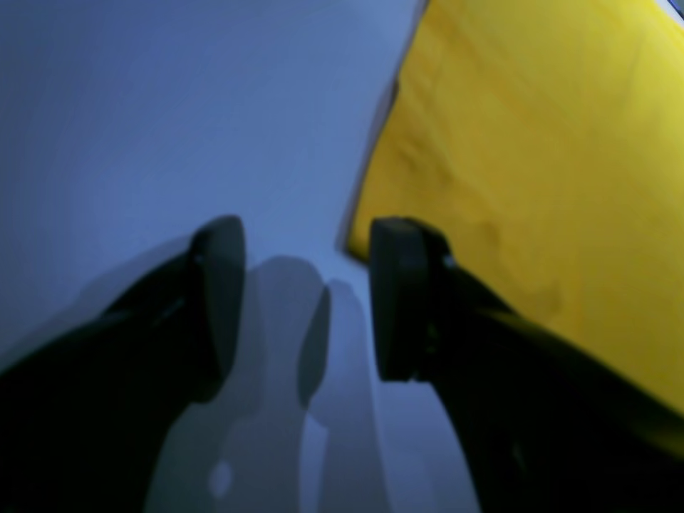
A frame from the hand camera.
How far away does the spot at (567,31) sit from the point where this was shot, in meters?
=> 0.288 m
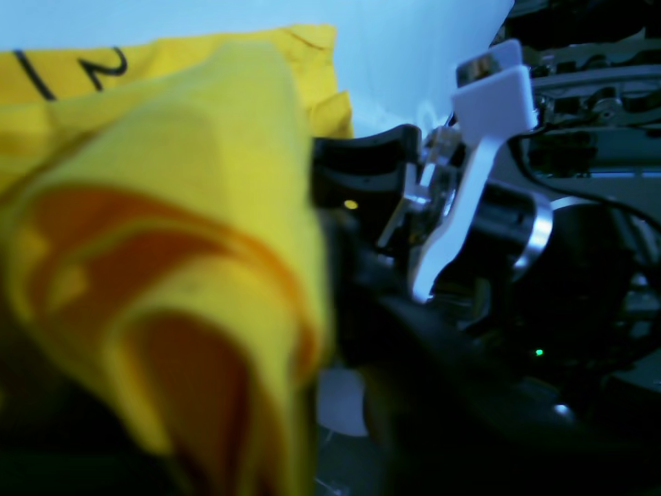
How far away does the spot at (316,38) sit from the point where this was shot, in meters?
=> 0.253 m
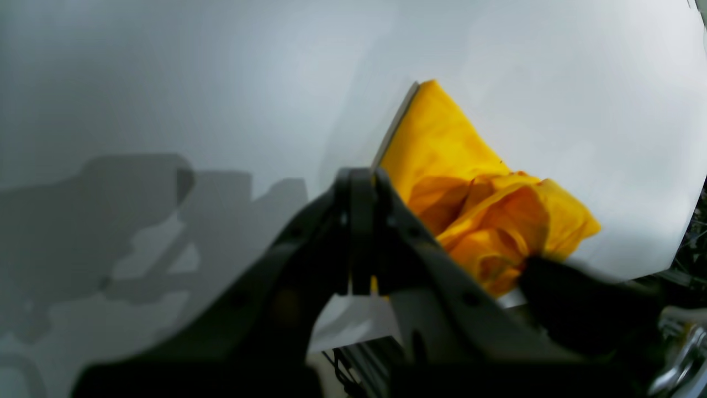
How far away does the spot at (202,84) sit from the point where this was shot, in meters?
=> 0.180 m
